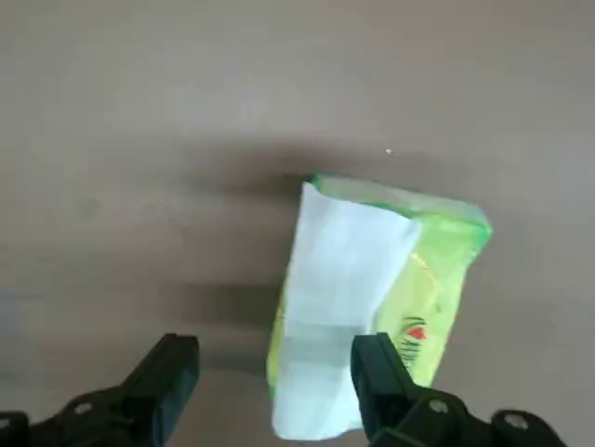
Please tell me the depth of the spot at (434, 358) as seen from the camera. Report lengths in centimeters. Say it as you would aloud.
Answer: nineteen centimetres
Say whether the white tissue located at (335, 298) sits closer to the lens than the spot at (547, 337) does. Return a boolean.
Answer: true
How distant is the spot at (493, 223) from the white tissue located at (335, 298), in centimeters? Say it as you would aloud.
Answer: fourteen centimetres
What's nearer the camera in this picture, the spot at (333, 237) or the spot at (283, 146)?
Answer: the spot at (333, 237)
